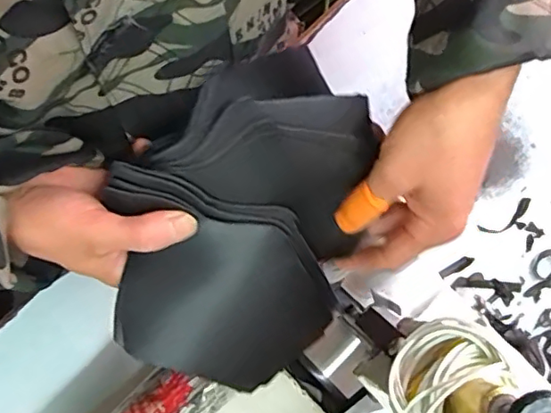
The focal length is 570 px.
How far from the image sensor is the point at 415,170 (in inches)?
11.86

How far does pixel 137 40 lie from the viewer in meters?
0.323

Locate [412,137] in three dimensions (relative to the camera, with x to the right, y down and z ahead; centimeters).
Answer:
(7.3, -3.6, 30.1)

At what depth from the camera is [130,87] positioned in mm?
349

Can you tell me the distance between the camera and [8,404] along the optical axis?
50.4cm

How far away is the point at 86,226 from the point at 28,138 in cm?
7.4

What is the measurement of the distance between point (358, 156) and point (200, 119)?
0.319ft

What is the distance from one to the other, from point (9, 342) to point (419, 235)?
38.8 cm

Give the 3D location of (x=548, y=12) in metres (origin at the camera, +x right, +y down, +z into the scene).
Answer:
(0.132, -0.093, 0.272)

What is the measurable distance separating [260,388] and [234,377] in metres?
0.019

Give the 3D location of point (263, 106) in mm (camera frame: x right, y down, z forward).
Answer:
(-7, -57, 321)

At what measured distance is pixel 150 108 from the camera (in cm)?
36.2

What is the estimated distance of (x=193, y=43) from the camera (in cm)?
32.6

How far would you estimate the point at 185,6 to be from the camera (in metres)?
0.307

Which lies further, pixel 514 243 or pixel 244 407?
pixel 514 243

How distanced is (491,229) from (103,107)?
0.372 metres

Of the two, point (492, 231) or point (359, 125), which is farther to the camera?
point (492, 231)

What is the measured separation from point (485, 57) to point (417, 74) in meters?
0.042

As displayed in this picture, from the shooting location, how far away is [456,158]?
296 millimetres

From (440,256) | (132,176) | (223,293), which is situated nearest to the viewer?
(132,176)

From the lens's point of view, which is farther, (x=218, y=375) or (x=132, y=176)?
(x=218, y=375)

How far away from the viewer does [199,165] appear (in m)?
0.327

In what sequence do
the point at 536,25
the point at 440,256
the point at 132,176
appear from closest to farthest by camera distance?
the point at 536,25, the point at 132,176, the point at 440,256
